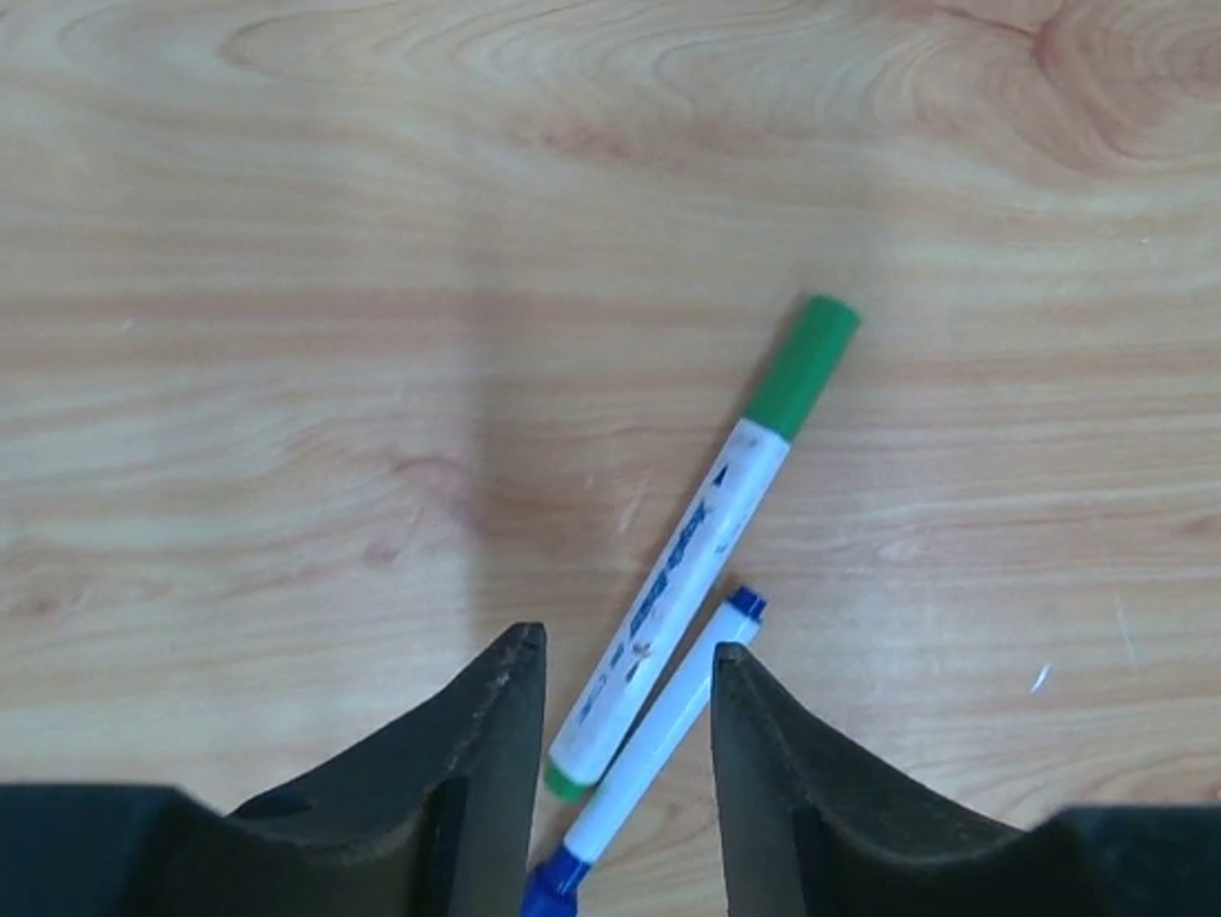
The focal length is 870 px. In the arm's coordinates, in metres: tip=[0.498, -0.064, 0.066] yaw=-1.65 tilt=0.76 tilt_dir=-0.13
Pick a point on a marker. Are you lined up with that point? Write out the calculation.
Marker: pixel (731, 494)
Spot straight below the gripper: (617, 600)
Offset right in the image ≈ 0.023 m
Offset up in the image ≈ 0.025 m
Image right, in the arm's axes = (cos(yaw), sin(yaw)) = (cos(-1.65), sin(-1.65)) = (-0.079, -0.997)
Image up, in the arm's axes = (-sin(yaw), cos(yaw)) = (0.997, -0.079)
Move = offset right * image right + offset up * image up = 0.023 * (-0.079, -0.997) + 0.025 * (0.997, -0.079) = (0.023, -0.025) m
Target = tip + move = (0.498, -0.064) + (0.023, -0.025) = (0.521, -0.089) m
Distance to move = sqrt(0.023^2 + (-0.025)^2) = 0.034 m
Lined up (within 0.02 m)? 0.034 >= 0.02, so no
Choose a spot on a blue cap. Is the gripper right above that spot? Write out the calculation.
Blue cap: pixel (549, 904)
Spot straight below the gripper: (617, 600)
Offset right in the image ≈ -0.014 m
Offset up in the image ≈ -0.068 m
Image right, in the arm's axes = (cos(yaw), sin(yaw)) = (cos(-1.65), sin(-1.65)) = (-0.079, -0.997)
Image up, in the arm's axes = (-sin(yaw), cos(yaw)) = (0.997, -0.079)
Move = offset right * image right + offset up * image up = -0.014 * (-0.079, -0.997) + (-0.068) * (0.997, -0.079) = (-0.067, 0.019) m
Target = tip + move = (0.498, -0.064) + (-0.067, 0.019) = (0.431, -0.045) m
Distance to move = sqrt((-0.067)^2 + 0.019^2) = 0.070 m
Lined up (within 0.02 m)? 0.070 >= 0.02, so no
